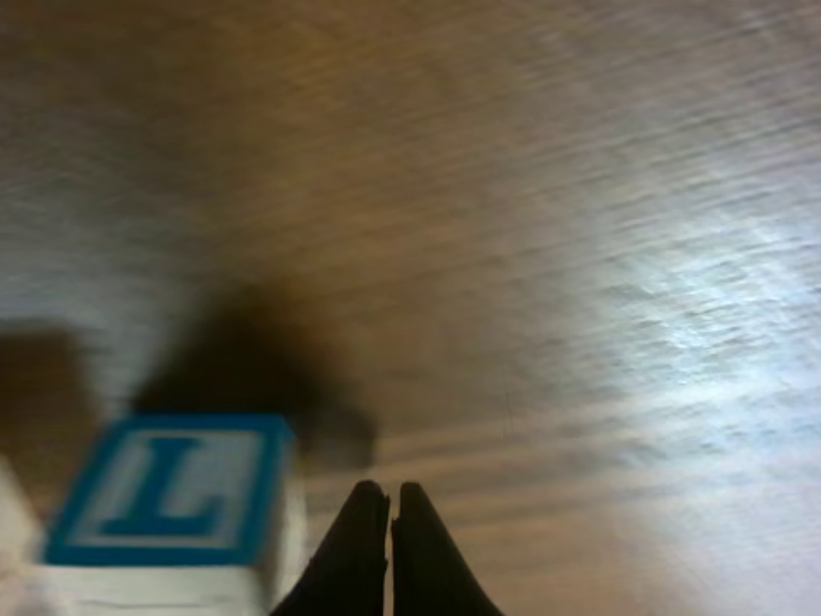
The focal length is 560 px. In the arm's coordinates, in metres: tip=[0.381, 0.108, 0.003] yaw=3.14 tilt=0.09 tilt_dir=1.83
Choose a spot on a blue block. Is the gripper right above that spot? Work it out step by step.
Blue block: at (173, 498)
Where the gripper would land: (384, 469)
Offset right in the image ≈ -0.031 m
Offset up in the image ≈ 0.013 m (measured in the arm's xy plane; from this camera angle, the point appears below the landing spot)
Image right, in the arm's axes = (cos(yaw), sin(yaw)) = (cos(3.14), sin(3.14)) = (-1.000, 0.002)
Image up, in the arm's axes = (-sin(yaw), cos(yaw)) = (-0.002, -1.000)
Move = offset right · image right + offset up · image up = -0.031 · (-1.000, 0.002) + 0.013 · (-0.002, -1.000) = (0.031, -0.013) m
Target = tip + move = (0.381, 0.108) + (0.031, -0.013) = (0.412, 0.095) m
Distance to move = √(0.031² + (-0.013)²) = 0.034 m
Lined up (within 0.02 m)? 0.034 ≥ 0.02, so no
